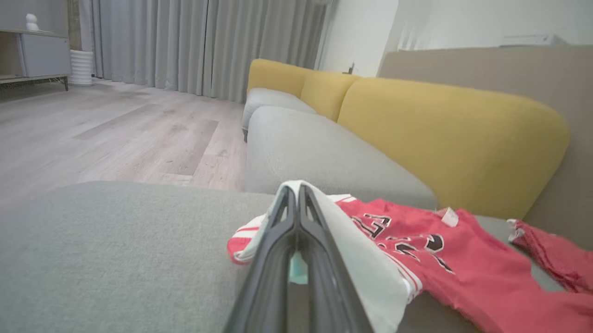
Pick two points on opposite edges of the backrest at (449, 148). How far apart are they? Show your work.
Real size ≈ 42.1 cm
Endpoints: (439, 203), (461, 87)
Size in pixels = √((461 - 439)² + (203 - 87)²) = 118 px
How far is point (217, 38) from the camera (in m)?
3.04
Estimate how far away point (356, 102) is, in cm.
142.4
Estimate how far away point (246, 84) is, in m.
3.37
